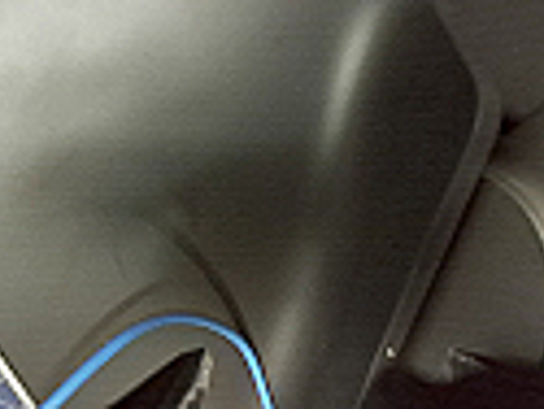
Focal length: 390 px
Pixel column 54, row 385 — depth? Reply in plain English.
It's roughly 0.148 meters from the lens.
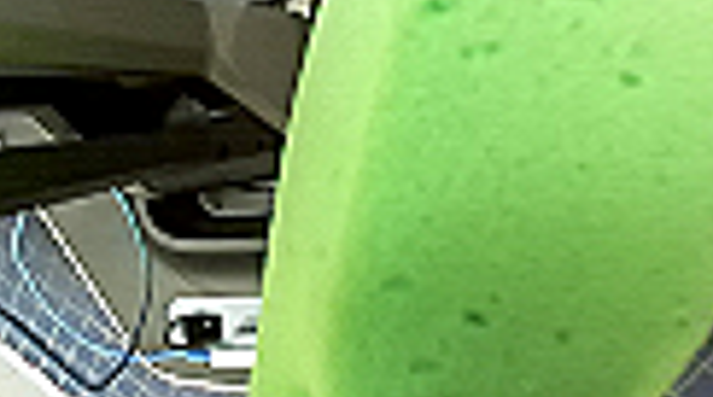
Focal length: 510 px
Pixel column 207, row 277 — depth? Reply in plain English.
It's roughly 0.425 meters from the lens.
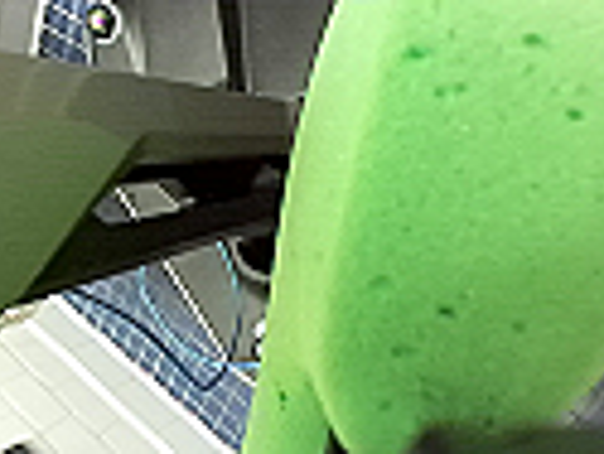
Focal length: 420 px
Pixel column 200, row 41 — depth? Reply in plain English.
It's roughly 0.492 meters from the lens.
